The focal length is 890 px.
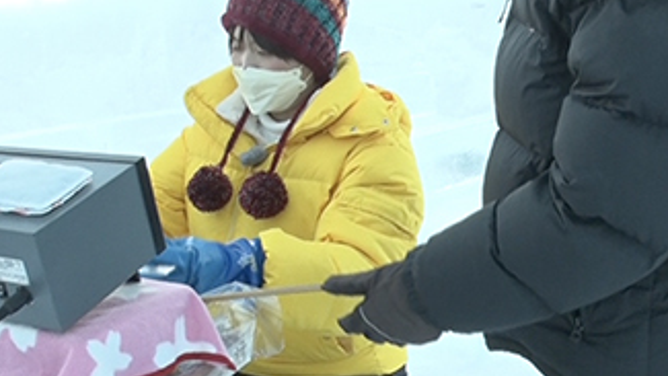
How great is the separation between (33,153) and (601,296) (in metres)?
0.58

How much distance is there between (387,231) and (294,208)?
0.16 meters

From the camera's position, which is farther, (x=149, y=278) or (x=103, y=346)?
(x=149, y=278)

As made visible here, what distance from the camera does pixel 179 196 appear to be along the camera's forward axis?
5.15ft

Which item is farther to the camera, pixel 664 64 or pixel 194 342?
pixel 194 342

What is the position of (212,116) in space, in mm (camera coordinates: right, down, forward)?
(-211, -125, 1531)

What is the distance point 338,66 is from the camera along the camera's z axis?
1519 millimetres

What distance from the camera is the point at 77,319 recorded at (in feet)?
2.65

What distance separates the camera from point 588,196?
80 centimetres

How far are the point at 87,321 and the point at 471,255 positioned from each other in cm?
38

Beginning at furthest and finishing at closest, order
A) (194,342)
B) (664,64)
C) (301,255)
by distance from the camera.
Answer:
(301,255), (194,342), (664,64)

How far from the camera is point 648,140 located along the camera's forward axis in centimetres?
77

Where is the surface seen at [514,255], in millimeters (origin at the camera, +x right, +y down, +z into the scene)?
(171, 64, 866)

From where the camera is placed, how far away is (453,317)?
923 mm

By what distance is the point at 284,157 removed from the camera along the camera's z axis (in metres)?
1.48

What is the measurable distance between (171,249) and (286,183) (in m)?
0.35

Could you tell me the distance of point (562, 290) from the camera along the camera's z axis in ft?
2.80

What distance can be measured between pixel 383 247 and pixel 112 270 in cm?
60

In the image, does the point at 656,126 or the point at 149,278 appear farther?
the point at 149,278

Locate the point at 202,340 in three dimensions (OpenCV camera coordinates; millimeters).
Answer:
(-134, 153, 907)

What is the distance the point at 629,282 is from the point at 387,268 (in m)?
0.27

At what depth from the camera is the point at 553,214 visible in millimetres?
835

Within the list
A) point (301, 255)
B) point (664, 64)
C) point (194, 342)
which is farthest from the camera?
point (301, 255)
